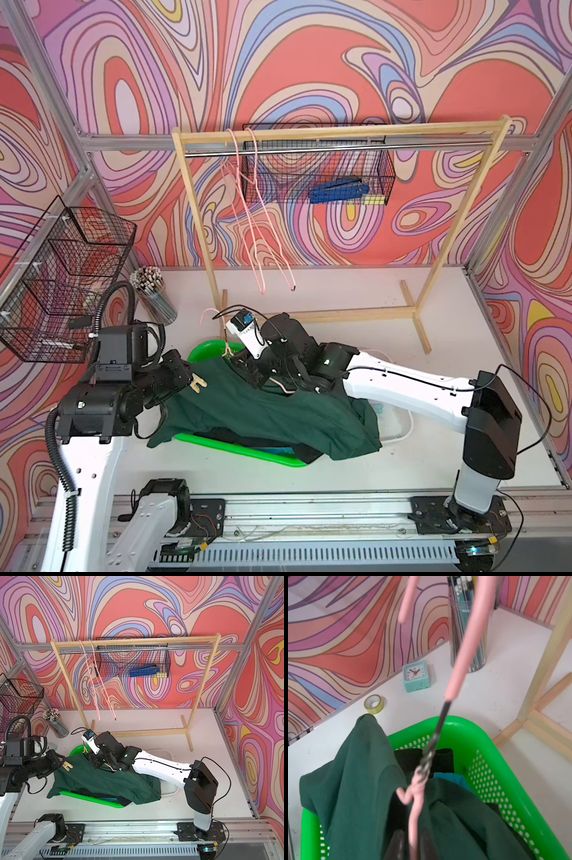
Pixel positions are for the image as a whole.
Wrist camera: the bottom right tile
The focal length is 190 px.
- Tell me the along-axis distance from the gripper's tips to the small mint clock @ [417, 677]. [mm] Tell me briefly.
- 373 mm.
